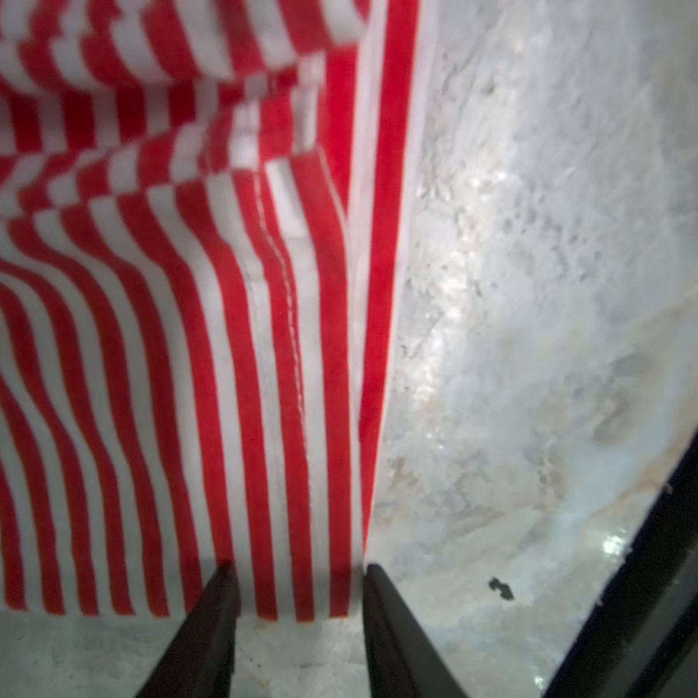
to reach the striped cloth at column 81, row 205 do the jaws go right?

Nope

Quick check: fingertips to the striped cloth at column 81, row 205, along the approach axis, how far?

1.2 centimetres

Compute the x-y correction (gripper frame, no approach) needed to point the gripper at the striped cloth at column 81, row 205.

4.0 centimetres left, 7.8 centimetres up

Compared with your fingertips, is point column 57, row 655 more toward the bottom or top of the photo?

Bottom

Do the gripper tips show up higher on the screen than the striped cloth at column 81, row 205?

Nope

